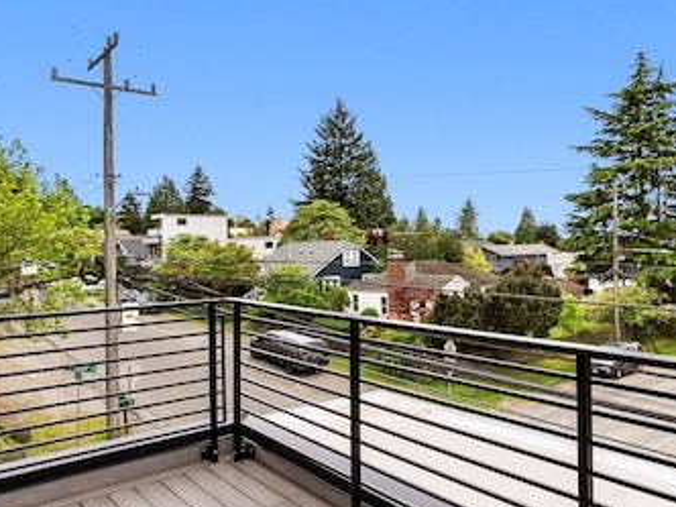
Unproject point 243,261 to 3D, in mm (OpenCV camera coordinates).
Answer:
(-4021, 321, 26442)

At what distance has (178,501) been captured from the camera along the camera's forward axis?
261 centimetres

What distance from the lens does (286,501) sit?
2.54m

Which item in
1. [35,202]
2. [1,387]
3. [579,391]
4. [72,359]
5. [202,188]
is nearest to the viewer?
[579,391]

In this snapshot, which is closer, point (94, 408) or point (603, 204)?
point (94, 408)

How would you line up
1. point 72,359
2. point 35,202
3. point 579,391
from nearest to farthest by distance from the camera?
1. point 579,391
2. point 35,202
3. point 72,359

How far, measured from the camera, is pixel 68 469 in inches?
108

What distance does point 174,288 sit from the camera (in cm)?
2533

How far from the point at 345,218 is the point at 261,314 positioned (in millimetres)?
30748

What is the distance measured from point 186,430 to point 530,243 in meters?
42.4

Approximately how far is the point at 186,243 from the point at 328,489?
95.6 ft

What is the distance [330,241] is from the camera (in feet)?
92.3

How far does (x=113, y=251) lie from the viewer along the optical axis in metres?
9.67

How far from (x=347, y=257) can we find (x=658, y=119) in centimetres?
1408

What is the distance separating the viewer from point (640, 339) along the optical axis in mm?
17425

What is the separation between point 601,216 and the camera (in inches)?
720

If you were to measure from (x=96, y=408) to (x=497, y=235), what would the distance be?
36.6 metres

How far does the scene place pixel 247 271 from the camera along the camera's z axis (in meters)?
25.9

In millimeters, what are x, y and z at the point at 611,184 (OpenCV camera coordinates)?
(9419, -2374, 18588)

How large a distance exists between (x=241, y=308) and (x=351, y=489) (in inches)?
44.7

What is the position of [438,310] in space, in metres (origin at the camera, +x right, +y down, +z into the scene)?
(3.06, 1.67, 16.88)

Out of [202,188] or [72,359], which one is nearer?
[72,359]

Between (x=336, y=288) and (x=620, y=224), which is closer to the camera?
(x=620, y=224)
